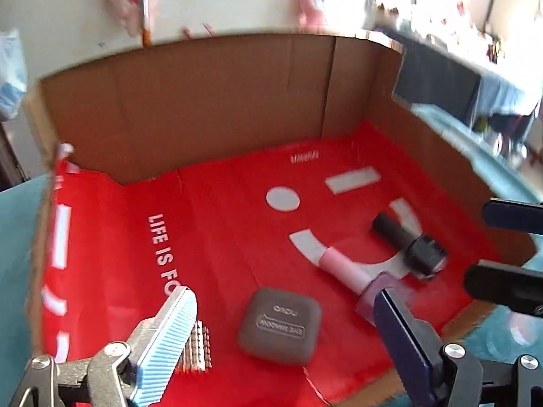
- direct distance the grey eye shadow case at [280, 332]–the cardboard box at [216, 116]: 204 mm
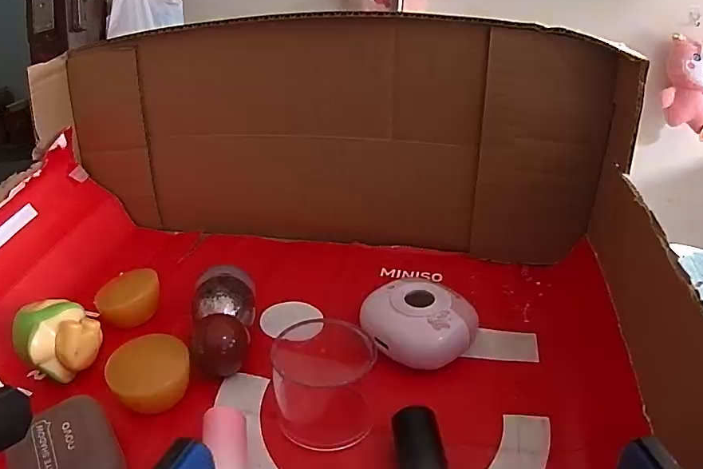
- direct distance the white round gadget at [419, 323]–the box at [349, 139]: 117 mm
